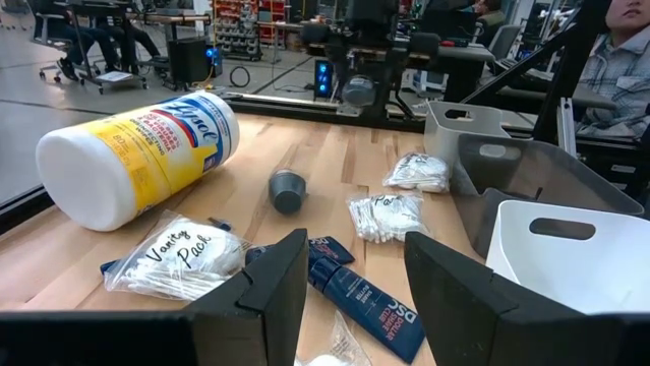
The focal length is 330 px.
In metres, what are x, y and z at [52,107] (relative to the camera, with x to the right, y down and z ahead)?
(-2.228, -0.620, 2.684)

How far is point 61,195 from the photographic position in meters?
0.328

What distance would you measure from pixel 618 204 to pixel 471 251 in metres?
0.150

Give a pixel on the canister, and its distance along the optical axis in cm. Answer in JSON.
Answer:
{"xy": [136, 153], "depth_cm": 32.0}

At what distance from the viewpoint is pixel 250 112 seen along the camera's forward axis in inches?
27.33

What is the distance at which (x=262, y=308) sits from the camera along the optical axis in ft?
0.195

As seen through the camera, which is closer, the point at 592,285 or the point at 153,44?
the point at 592,285

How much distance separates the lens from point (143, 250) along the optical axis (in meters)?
0.278

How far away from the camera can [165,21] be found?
334.5cm

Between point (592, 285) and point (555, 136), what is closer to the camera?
point (592, 285)

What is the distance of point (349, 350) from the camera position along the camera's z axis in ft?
0.791

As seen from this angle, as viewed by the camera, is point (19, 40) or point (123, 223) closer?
point (123, 223)

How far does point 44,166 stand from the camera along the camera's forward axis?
1.037ft

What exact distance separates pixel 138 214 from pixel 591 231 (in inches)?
17.00

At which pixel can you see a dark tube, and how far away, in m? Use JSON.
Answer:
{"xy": [370, 309], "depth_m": 0.261}

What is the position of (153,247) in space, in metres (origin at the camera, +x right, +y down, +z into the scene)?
(-0.146, 0.055, 0.278)

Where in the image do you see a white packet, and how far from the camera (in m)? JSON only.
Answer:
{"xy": [177, 258], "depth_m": 0.272}

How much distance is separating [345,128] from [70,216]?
1.511 ft

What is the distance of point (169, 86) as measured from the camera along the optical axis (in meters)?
3.308

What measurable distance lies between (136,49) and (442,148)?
4.085 meters
